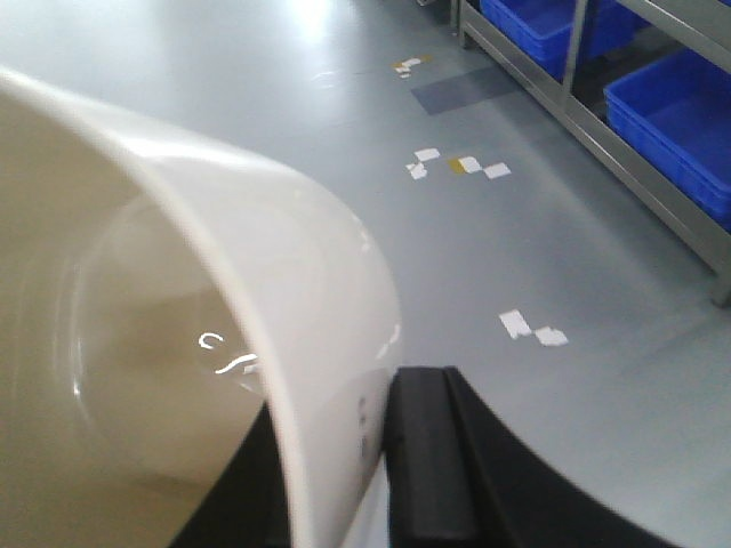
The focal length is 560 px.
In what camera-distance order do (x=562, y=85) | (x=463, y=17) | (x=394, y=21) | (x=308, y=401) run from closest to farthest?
1. (x=308, y=401)
2. (x=562, y=85)
3. (x=463, y=17)
4. (x=394, y=21)

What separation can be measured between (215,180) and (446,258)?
4.360ft

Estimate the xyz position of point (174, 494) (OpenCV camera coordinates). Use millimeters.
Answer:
(-63, 81, 190)

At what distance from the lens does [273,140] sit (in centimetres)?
180.3

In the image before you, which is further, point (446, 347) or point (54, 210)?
point (446, 347)

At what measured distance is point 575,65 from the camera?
1.432 meters

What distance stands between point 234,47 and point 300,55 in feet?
0.956

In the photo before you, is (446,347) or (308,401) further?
(446,347)

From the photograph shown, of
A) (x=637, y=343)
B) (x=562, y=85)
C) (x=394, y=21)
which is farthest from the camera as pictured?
(x=394, y=21)

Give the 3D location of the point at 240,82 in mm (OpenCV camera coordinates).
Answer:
(-442, -622, 2051)

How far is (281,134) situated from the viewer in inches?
71.68

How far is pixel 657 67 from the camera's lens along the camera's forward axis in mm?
1326

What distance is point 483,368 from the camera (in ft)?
3.936

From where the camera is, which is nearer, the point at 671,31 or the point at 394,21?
the point at 671,31

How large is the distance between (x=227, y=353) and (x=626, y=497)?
40.71 inches

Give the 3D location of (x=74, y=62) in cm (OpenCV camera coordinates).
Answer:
(-115.0, -76.8, 227.5)

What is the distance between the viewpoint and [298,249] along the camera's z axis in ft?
0.362

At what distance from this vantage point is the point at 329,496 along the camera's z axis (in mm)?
88

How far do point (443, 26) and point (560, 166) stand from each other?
881mm

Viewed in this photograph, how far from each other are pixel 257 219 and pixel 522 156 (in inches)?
63.79

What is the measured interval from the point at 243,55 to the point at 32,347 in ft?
7.128

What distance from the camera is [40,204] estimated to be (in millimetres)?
166

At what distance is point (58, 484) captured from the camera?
179 millimetres
